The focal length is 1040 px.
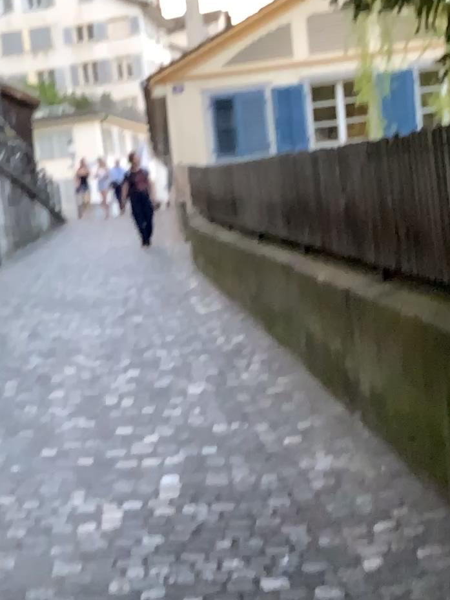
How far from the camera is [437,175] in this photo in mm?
3859

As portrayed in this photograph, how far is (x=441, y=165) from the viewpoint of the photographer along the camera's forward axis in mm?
3786

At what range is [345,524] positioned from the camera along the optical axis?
3970mm

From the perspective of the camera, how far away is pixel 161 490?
14.8ft

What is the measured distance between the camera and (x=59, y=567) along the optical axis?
371 centimetres

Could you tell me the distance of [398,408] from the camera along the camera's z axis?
174 inches
